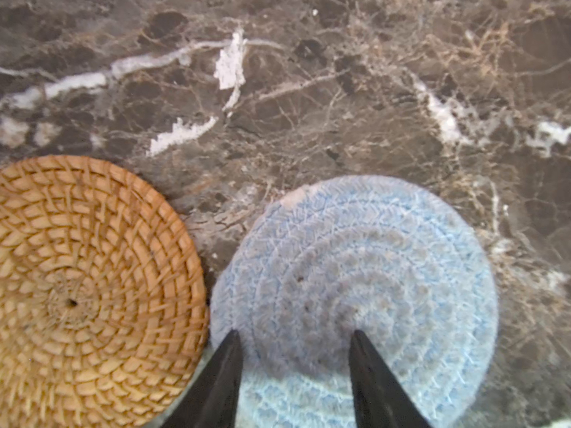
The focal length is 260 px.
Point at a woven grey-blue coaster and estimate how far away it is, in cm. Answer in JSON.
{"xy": [353, 272], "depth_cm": 9.5}
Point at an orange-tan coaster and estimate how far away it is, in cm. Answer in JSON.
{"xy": [68, 291], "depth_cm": 9.8}
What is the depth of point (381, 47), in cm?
9.9
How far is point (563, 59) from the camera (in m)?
0.099
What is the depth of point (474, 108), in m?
0.099
